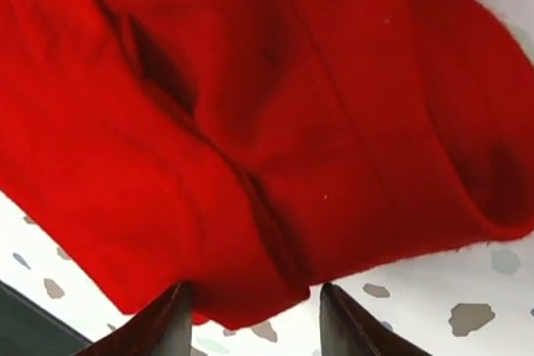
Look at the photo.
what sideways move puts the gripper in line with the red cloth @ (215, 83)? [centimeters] 0.7 left
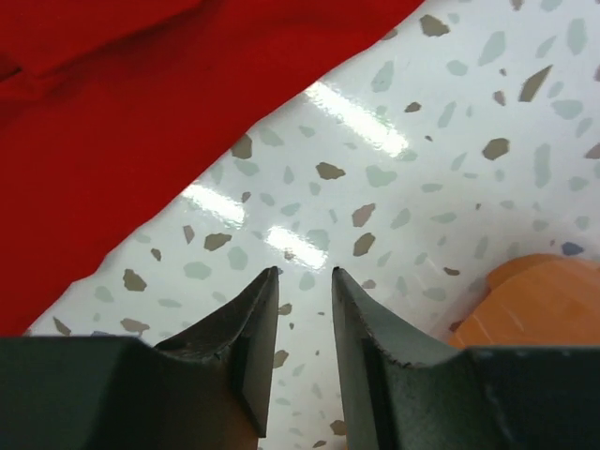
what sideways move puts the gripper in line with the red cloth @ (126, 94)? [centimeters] 10.7 left
